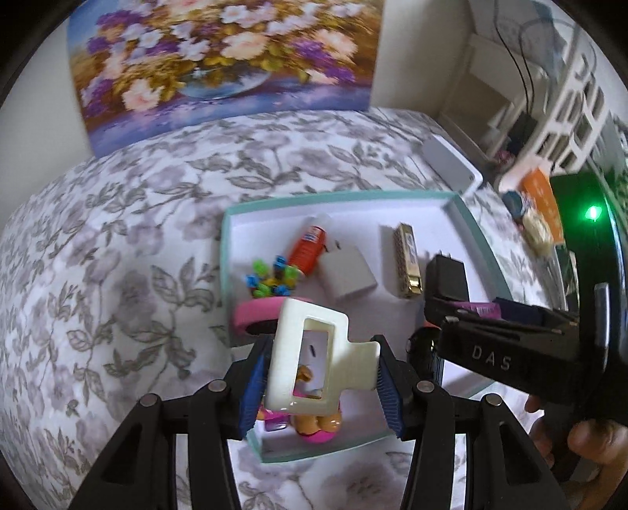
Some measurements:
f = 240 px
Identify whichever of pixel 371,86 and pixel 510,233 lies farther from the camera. Pixel 371,86
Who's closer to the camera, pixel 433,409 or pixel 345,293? Pixel 433,409
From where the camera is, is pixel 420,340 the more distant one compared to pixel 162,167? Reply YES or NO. NO
